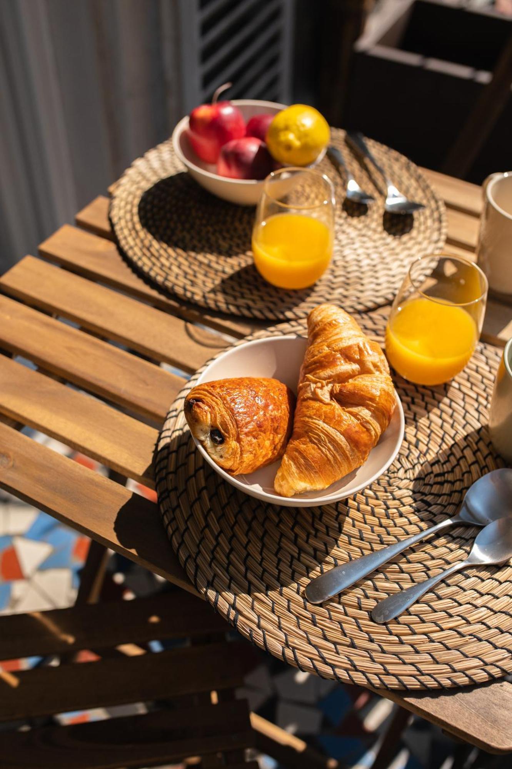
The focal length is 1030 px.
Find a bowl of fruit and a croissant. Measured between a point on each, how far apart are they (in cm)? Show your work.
Bowl of fruit: at (247, 143), depth ≈ 103.7 cm
Croissant: at (335, 403), depth ≈ 79.2 cm
Offset across the image ≈ 26.6 cm
Depth offset = 103.7 - 79.2 = 24.5 cm
Total distance = sqrt(offset across the image^2 + depth offset^2) = sqrt(26.6^2 + 24.5^2) = 36.2 cm
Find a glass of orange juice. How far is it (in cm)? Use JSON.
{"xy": [437, 318], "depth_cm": 90.2}
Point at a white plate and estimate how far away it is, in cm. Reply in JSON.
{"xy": [287, 373], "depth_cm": 87.9}
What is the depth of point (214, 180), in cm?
103.3
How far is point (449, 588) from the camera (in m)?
0.78
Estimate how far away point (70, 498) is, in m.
0.84
